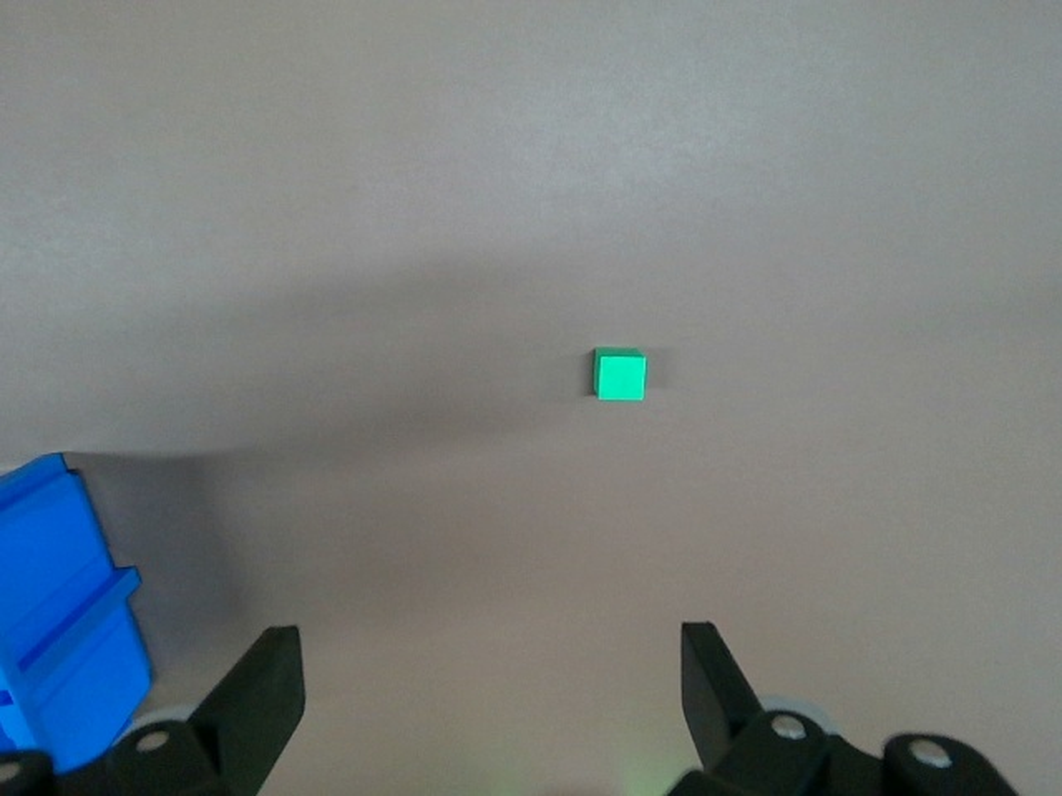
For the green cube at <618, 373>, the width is 1.6 inches.
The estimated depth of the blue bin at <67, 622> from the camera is 19.5 inches.
